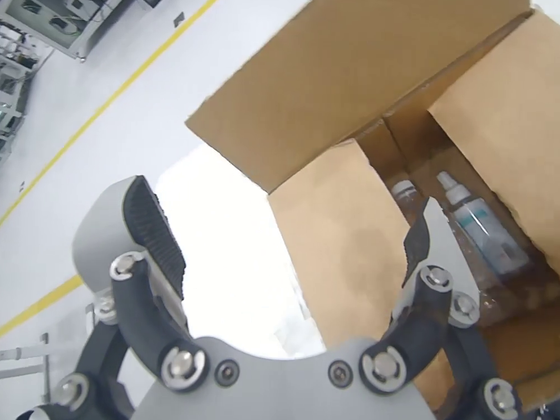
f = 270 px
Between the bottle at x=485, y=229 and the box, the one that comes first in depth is the box.
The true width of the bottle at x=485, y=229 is 3.9 centimeters.
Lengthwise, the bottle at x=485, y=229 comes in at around 14.5 centimeters.
